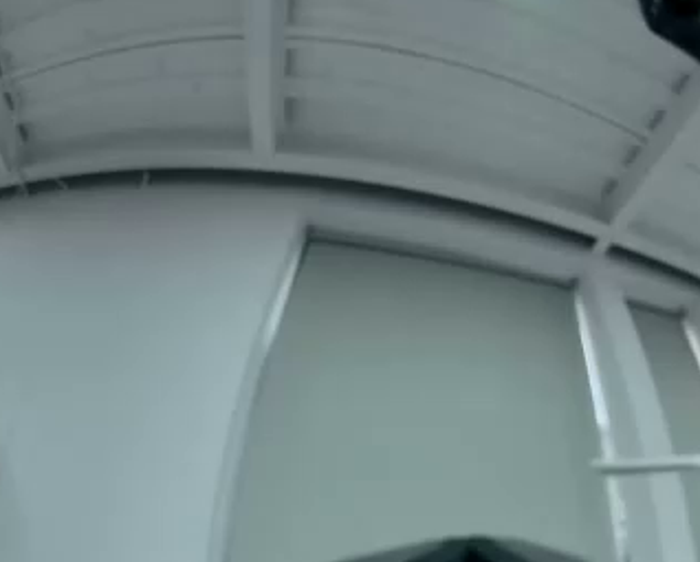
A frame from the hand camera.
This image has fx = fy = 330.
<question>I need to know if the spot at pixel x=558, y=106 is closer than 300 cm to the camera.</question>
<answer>Yep</answer>
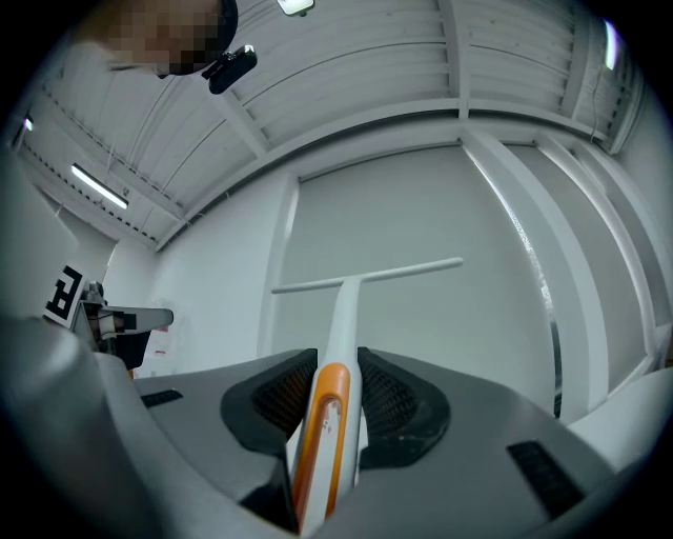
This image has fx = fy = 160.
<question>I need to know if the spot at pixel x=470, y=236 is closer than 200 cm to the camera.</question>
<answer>Yep</answer>
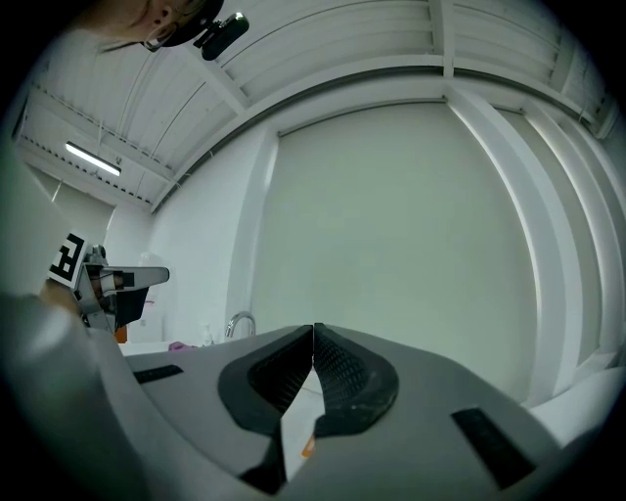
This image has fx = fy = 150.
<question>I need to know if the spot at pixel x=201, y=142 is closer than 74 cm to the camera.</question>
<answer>Nope</answer>
